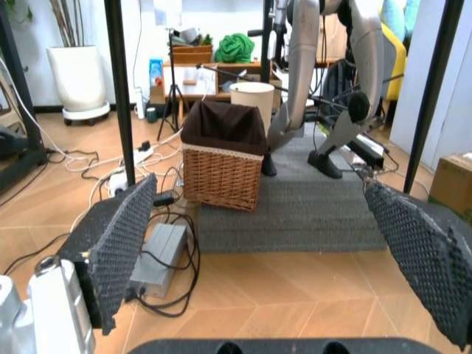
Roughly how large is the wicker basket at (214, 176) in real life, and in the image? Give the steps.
Real span ≈ 28.9 cm
Edges: (184, 172), (259, 183)
Apparent span = √((259 - 184)² + (183 - 172)²) = 76 px
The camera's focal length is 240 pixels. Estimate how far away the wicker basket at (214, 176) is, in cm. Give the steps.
Depth = focal length · real span / apparent span = 240 · 28.9 / 76 = 91.3 cm
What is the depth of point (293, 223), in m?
0.917
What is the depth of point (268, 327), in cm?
72.0
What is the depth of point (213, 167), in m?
0.892
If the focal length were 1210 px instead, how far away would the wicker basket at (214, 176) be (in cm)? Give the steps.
Depth = focal length · real span / apparent span = 1210 · 28.9 / 76 = 460.1 cm
